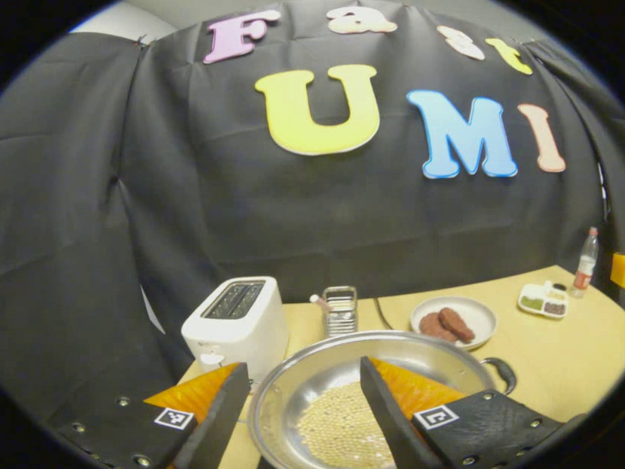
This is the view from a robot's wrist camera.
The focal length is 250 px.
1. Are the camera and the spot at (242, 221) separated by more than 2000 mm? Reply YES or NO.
NO
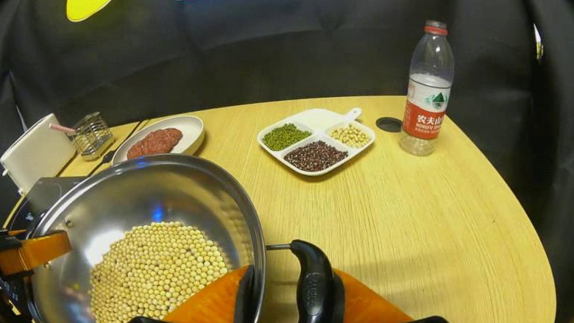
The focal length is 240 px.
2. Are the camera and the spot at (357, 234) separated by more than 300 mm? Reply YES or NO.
NO
